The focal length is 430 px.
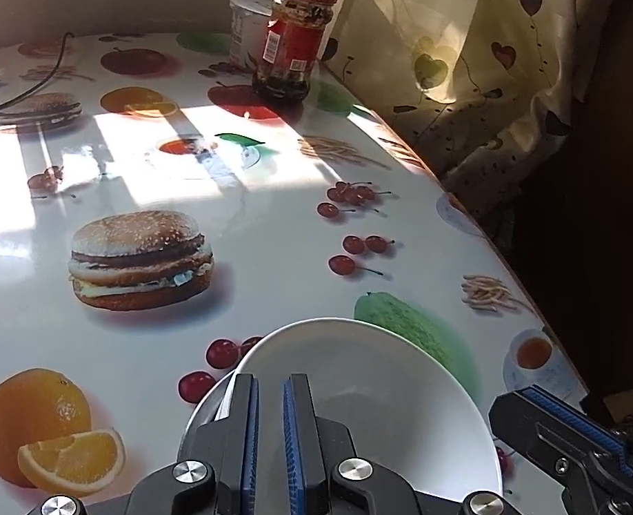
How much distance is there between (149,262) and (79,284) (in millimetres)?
48

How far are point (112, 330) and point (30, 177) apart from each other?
0.514 feet

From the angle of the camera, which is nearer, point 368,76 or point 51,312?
point 51,312

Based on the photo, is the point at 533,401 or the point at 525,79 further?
the point at 525,79

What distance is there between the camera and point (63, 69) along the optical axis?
1.278ft

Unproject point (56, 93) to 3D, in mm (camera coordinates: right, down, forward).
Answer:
(-261, -174, 352)

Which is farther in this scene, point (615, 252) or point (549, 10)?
point (615, 252)

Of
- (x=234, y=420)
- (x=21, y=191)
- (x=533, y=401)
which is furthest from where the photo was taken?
(x=21, y=191)

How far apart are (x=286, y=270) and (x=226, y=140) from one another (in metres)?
0.153

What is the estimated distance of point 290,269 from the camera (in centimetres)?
28.7

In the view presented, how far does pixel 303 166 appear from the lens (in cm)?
37.4

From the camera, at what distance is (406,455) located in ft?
0.507

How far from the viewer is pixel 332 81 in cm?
54.1

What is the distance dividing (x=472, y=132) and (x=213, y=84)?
1.328 feet

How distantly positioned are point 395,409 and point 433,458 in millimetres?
28

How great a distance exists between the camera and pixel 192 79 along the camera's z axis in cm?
43.7

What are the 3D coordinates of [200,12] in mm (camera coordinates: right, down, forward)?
(-161, -368, 538)

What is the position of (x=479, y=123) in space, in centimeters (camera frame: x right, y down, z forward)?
(26.4, -21.4, 61.9)

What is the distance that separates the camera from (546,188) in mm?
918

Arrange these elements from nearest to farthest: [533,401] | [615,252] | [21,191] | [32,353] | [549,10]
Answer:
1. [533,401]
2. [32,353]
3. [21,191]
4. [549,10]
5. [615,252]

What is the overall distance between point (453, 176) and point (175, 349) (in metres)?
0.516

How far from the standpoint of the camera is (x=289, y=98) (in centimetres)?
44.0

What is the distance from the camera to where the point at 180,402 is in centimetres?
20.1
